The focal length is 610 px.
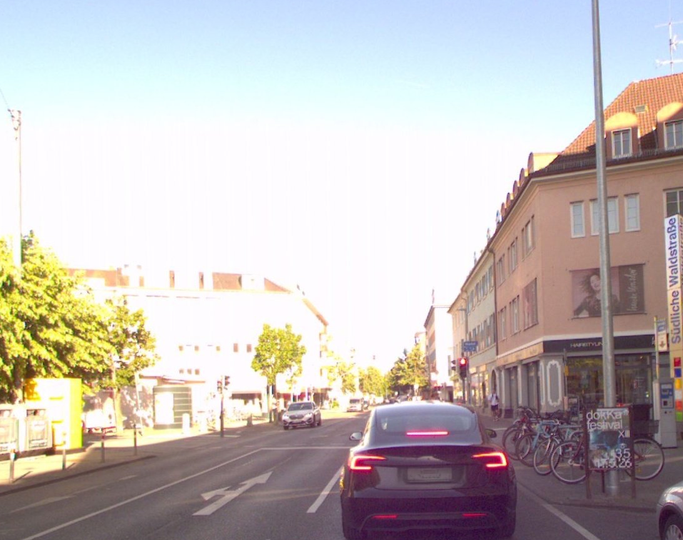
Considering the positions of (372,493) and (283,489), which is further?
(283,489)

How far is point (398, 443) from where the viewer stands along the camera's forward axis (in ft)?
18.5

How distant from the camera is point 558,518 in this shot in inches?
262

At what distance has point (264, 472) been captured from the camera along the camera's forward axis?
1234 cm

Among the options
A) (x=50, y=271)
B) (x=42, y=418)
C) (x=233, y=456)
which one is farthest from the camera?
(x=50, y=271)

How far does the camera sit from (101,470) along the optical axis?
51.4ft

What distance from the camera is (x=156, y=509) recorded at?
8.50m

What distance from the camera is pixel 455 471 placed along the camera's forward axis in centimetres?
552

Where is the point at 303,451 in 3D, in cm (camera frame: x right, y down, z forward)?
(-107, 517, 1707)

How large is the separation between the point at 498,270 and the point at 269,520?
110 ft

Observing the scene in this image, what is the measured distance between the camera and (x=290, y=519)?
732 cm

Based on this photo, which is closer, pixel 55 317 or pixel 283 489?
pixel 283 489

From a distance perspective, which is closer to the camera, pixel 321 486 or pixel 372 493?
pixel 372 493

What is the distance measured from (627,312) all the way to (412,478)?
75.2 ft

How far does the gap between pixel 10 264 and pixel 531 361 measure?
22.0 m

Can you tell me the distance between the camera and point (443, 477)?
215 inches

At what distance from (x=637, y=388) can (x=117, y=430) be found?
2727 cm

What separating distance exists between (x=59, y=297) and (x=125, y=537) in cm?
1595

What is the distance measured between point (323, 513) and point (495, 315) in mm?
34104

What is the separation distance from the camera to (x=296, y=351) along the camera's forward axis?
52450 millimetres

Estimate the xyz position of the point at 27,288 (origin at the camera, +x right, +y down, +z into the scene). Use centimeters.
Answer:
(-939, 70, 1955)

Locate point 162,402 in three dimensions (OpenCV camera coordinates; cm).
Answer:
(-1072, 800, 3705)

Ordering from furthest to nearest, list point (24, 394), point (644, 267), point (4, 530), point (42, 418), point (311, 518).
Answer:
point (644, 267)
point (24, 394)
point (42, 418)
point (4, 530)
point (311, 518)
